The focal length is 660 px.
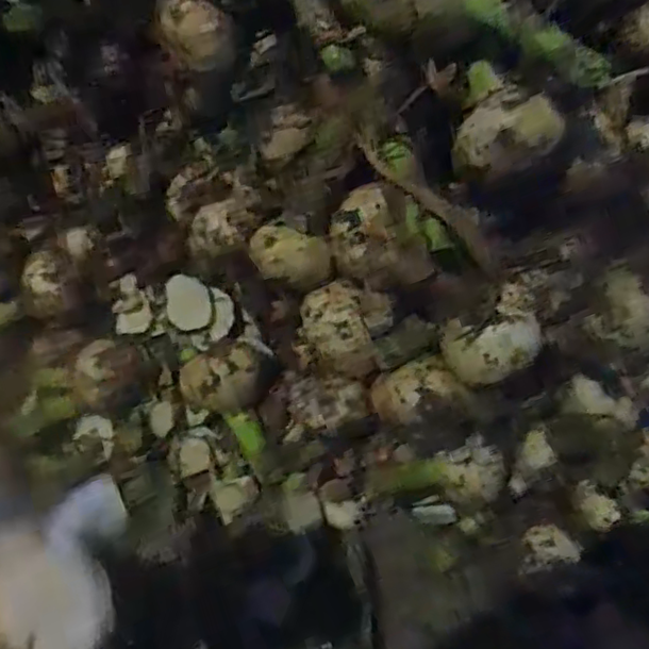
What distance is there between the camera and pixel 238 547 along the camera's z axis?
0.454 meters

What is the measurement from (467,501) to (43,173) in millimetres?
373

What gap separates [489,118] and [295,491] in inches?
10.79

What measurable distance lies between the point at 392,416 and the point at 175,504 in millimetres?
179

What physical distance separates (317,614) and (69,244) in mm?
316

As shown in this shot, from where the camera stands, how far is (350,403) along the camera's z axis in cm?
38.1

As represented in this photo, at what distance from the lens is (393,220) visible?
0.354 meters

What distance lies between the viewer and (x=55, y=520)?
8.92 inches

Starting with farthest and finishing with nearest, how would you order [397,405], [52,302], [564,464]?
[52,302], [564,464], [397,405]

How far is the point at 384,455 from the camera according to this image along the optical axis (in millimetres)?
413

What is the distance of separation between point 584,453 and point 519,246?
143mm

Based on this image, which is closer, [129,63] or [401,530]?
[129,63]

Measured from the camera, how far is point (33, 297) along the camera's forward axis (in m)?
0.461

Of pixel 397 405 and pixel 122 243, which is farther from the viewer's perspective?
pixel 122 243

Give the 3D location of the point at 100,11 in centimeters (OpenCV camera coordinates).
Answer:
(-12.2, -17.0, 36.1)

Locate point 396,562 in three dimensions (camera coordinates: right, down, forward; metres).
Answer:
(0.048, 0.160, 0.447)

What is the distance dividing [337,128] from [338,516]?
25.6cm

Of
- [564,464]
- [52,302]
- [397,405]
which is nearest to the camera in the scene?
[397,405]

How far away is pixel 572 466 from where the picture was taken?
42.0cm

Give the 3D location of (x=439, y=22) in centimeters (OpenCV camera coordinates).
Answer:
(5.4, -14.0, 30.7)

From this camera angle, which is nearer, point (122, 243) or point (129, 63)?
point (129, 63)

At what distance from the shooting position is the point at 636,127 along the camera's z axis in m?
0.367

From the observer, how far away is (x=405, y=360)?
1.215 ft
